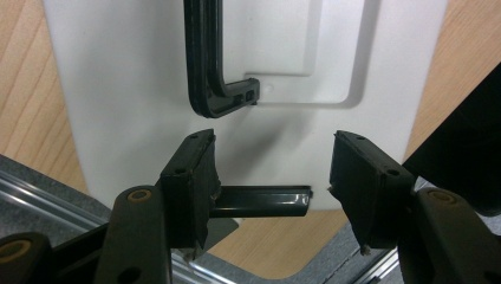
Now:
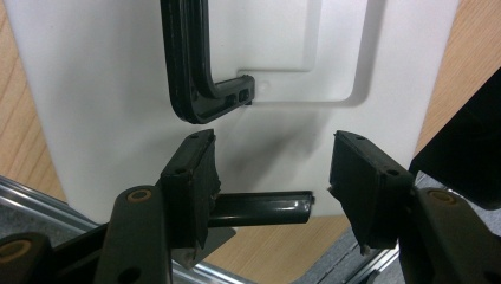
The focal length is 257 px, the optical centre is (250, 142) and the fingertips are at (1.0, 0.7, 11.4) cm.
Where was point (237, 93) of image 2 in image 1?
[244, 93]
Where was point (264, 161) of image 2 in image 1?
[266, 156]
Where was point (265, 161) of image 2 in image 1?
[267, 157]
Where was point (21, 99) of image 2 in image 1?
[49, 97]
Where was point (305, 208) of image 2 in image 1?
[304, 202]
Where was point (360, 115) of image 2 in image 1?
[356, 116]
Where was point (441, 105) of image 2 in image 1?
[432, 110]
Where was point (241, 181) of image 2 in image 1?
[244, 174]
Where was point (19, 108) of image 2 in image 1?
[46, 104]
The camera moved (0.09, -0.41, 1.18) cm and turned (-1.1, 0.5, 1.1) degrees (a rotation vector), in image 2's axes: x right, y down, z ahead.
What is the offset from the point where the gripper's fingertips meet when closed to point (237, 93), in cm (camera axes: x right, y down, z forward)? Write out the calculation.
Same point in image 1: (244, 93)
Lens distortion: small
With the camera's turn undone = (244, 93) rotated by (1.1, -0.5, -1.1) degrees = (241, 88)
Shift in y = 88 − 93 = -5 px, too small to triangulate
Depth ≈ 9.3 cm
Right of the camera = (x − centre x) × depth / focal length = (237 − 250) × 9.3 / 257 = -0.5 cm
Down from the camera = (y − centre y) × depth / focal length = (93 − 142) × 9.3 / 257 = -1.8 cm
From the fingertips = (right, down, depth) − fingertips = (-0.5, -1.8, 9.3) − (1.0, 0.7, 11.4) = (-1.5, -2.5, -2.1) cm
Between the fingers? no
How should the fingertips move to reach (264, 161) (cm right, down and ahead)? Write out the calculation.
Same point in image 1: (266, 156)
Lens distortion: small
With the camera's turn undone = (266, 156) rotated by (1.1, -0.5, -1.1) degrees = (264, 151)
Shift in y = 151 − 161 = -10 px
Pixels from centre = 151 − 142 = 9 px
Depth = (focal length × move down − pixels from centre × move ahead) / shift = (257 × (-0.41) − 9 × 1.18) / (-10) = (-105.37 − 10.62) / (-10) = -115.99 / (-10) = 11.6 cm
Right of the camera = (x − centre x) × depth / focal length = (264 − 250) × 11.6 / 257 = 0.6 cm
Down from the camera = (y − centre y) × depth / focal length = (161 − 142) × 11.6 / 257 = 0.9 cm
From the fingertips = (right, down, depth) − fingertips = (0.6, 0.9, 11.6) − (1.0, 0.7, 11.4) = (-0.4, 0.2, 0.2) cm
Between the fingers? yes
